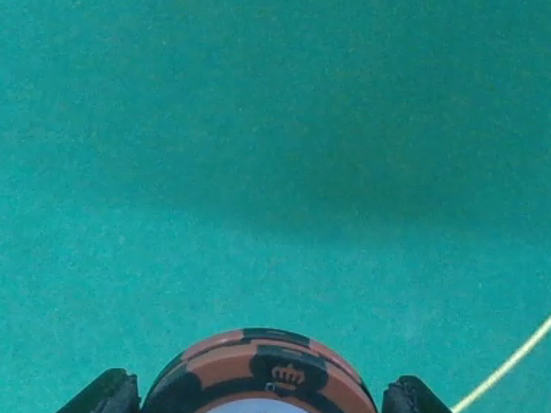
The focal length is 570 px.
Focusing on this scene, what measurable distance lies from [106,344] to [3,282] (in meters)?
0.033

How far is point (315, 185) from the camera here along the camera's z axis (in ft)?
0.502

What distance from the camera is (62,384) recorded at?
0.512 ft

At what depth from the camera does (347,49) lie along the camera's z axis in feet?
0.489

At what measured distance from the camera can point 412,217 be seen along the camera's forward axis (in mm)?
155

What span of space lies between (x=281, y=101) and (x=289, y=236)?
3.6 centimetres

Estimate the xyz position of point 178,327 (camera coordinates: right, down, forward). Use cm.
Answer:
(-2.7, 3.3, 15.6)

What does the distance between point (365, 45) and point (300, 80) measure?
19 mm

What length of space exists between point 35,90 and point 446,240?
117mm

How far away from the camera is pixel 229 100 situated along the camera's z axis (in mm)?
149

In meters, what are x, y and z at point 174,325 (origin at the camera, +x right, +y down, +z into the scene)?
(-0.028, 0.033, 0.156)

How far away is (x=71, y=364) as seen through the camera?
0.156 metres

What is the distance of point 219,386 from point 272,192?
0.079 meters

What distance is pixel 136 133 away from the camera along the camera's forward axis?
0.149 m

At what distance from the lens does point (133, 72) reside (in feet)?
0.484

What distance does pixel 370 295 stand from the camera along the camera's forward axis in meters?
0.157

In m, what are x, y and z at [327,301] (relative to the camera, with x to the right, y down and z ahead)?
(0.014, 0.026, 0.157)
